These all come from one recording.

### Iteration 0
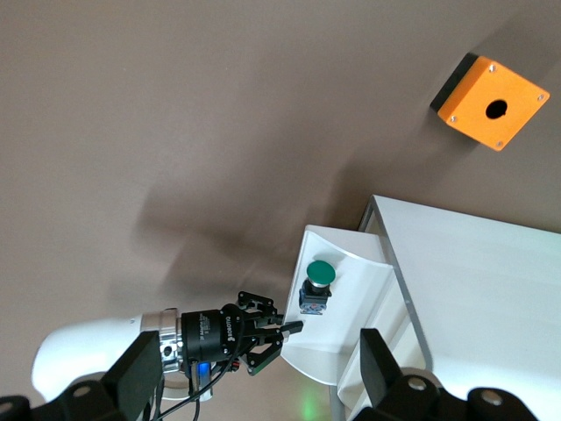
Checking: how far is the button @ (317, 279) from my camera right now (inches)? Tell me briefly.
Estimated at 17.4 inches.

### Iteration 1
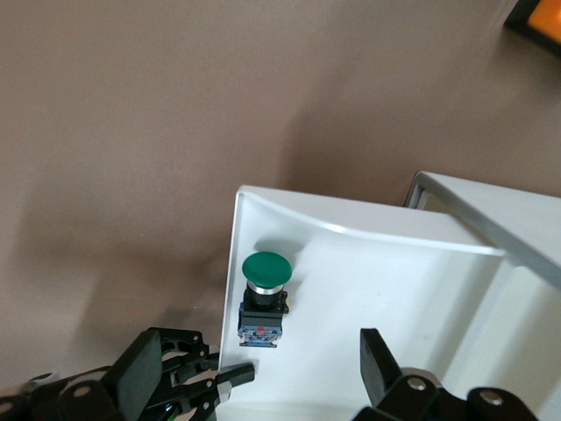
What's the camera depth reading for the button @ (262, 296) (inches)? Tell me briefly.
Estimated at 9.8 inches.
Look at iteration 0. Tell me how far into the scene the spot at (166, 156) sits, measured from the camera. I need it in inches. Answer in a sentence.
It's about 19.0 inches away.
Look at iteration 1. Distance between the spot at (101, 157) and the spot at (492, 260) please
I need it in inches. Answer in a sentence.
That's roughly 14.0 inches.
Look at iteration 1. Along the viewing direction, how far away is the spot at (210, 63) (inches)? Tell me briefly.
Somewhere near 11.7 inches.
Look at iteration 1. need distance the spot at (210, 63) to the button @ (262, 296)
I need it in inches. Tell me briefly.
Just about 8.1 inches.
